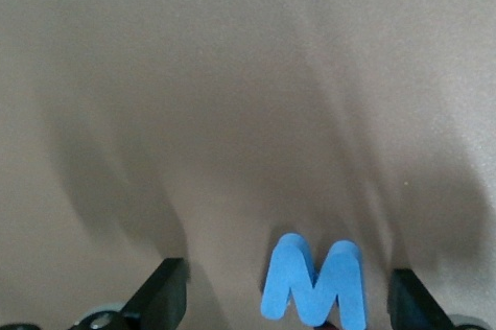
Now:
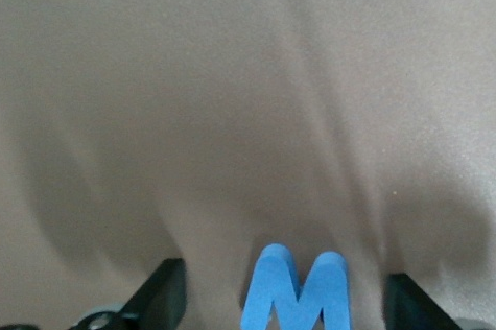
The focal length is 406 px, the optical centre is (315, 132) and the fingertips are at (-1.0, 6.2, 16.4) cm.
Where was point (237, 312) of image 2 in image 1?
[258, 297]
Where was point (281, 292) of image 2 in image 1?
[298, 279]
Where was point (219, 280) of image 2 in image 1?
[240, 267]
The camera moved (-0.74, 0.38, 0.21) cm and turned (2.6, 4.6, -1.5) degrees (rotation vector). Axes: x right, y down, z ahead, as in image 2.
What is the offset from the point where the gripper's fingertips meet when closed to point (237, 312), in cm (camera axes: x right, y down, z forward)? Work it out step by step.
Match in image 1: (258, 297)
Lens distortion: small
Without the rotation = (258, 297) rotated by (-2.6, -4.6, 1.5) degrees = (218, 320)
Parallax in x = 218 − 237 = -19 px
Pixels from centre = 218 − 315 = -97 px
Depth = (focal length × move right − pixels from centre × move ahead) ÷ parallax = (406 × (-0.74) − (-97) × 0.21) ÷ (-19) = (-300.44 − (-20.37)) ÷ (-19) = -280.07 ÷ (-19) = 14.7 cm
Right of the camera = (x − centre x) × depth ÷ focal length = (237 − 315) × 14.7 ÷ 406 = -2.8 cm
Down from the camera = (y − centre y) × depth ÷ focal length = (312 − 132) × 14.7 ÷ 406 = 6.5 cm
From the fingertips = (right, down, depth) − fingertips = (-2.8, 6.5, 14.7) − (-1.0, 6.2, 16.4) = (-1.8, 0.3, -1.7) cm
Between the fingers? yes
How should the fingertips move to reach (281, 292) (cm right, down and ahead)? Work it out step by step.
Match in image 1: (298, 279)
Lens distortion: small
Without the rotation = (298, 279) rotated by (-2.6, -4.6, 1.5) degrees = (260, 300)
Parallax in x = 260 − 281 = -21 px
Pixels from centre = 260 − 315 = -55 px
Depth = (focal length × move right − pixels from centre × move ahead) ÷ parallax = (406 × (-0.74) − (-55) × 0.21) ÷ (-21) = (-300.44 − (-11.55)) ÷ (-21) = -288.89 ÷ (-21) = 13.8 cm
Right of the camera = (x − centre x) × depth ÷ focal length = (281 − 315) × 13.8 ÷ 406 = -1.2 cm
Down from the camera = (y − centre y) × depth ÷ focal length = (292 − 132) × 13.8 ÷ 406 = 5.4 cm
From the fingertips = (right, down, depth) − fingertips = (-1.2, 5.4, 13.8) − (-1.0, 6.2, 16.4) = (-0.2, -0.8, -2.6) cm
Between the fingers? maybe
